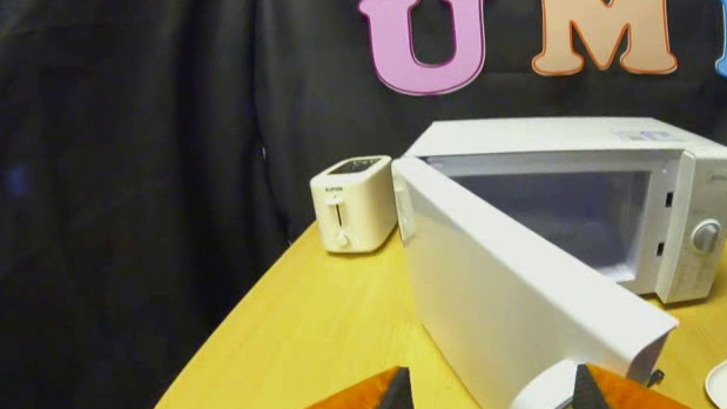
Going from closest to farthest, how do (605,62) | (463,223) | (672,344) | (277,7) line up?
1. (463,223)
2. (672,344)
3. (605,62)
4. (277,7)

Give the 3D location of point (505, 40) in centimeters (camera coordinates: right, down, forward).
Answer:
(26.7, -38.9, 66.5)

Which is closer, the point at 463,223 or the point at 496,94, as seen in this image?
the point at 463,223

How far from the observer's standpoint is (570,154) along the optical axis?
0.348 meters

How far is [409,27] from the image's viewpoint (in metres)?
0.724

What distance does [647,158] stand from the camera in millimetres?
318

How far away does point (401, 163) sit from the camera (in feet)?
1.273

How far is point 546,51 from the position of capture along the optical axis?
0.637 m

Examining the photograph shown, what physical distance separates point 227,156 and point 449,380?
66.7 centimetres

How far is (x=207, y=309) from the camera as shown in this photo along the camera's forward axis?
756mm

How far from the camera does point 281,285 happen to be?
2.001ft

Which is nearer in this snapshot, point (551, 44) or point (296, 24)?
point (551, 44)

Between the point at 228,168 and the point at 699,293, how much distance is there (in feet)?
2.939

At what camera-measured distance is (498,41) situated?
0.671 metres

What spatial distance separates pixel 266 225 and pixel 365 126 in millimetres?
350

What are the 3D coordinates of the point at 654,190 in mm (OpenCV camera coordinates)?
(327, -19, 333)

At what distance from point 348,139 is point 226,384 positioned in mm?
630

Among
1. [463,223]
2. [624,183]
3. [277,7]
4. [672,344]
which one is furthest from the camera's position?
[277,7]

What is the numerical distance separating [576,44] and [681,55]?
0.821 feet

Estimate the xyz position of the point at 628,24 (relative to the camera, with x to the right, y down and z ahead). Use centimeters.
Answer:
(50.4, -43.9, 54.3)

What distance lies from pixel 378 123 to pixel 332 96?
0.129 metres

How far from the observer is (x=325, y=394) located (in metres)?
0.368

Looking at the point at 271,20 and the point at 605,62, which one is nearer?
the point at 605,62
